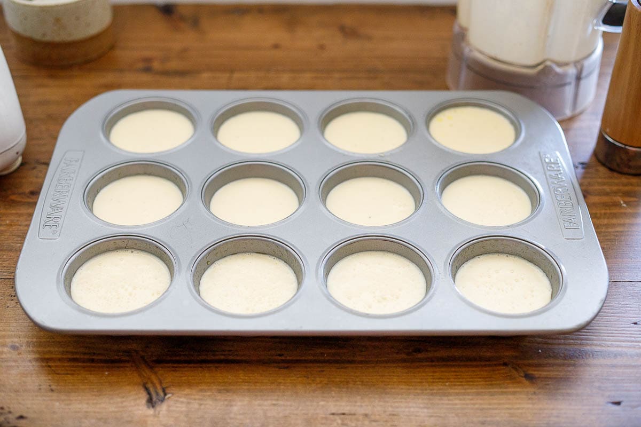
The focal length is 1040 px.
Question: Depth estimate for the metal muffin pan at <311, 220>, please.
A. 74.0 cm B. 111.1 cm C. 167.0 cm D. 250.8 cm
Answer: A.

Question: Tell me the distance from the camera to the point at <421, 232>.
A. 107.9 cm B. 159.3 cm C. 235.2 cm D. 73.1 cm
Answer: D.

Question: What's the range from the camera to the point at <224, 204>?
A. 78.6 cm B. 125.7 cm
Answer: A.

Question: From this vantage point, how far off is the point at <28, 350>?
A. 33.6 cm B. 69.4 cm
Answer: B.

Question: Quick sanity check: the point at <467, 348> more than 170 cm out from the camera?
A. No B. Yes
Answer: A.

